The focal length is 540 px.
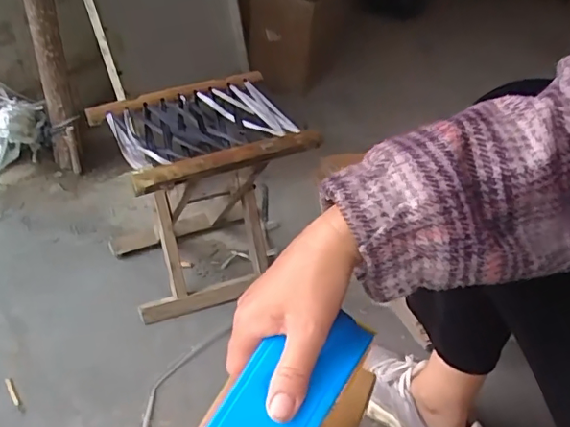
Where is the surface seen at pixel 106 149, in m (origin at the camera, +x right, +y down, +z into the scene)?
(-0.363, -0.129, 1.110)

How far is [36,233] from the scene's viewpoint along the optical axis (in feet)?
3.134

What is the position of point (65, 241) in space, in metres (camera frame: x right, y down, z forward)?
(-0.387, 0.050, 0.950)

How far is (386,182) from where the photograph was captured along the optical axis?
1.145 ft

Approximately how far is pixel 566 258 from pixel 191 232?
0.708 m

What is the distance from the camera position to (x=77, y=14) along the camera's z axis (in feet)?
4.021

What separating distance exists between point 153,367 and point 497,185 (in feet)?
1.921

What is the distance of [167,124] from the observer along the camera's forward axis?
0.772m

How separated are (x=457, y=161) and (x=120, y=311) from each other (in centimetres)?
64.6

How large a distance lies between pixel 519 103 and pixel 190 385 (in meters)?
0.580

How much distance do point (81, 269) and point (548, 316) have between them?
2.318ft

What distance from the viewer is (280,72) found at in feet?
4.811

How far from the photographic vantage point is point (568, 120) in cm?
34.3

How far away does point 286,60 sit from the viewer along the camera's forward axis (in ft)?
4.741

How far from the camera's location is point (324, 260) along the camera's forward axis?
1.092 ft

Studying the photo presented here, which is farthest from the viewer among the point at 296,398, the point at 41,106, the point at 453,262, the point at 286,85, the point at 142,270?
the point at 286,85

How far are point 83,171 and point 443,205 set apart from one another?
0.917m

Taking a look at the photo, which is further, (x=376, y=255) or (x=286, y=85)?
(x=286, y=85)

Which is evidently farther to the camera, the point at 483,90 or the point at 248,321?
the point at 483,90

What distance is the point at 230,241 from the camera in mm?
990

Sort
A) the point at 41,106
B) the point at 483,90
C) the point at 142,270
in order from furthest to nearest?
the point at 483,90
the point at 41,106
the point at 142,270

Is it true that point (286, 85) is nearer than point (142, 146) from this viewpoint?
No

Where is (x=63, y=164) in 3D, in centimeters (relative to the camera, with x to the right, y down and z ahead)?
(-44.5, -9.7, 109.2)
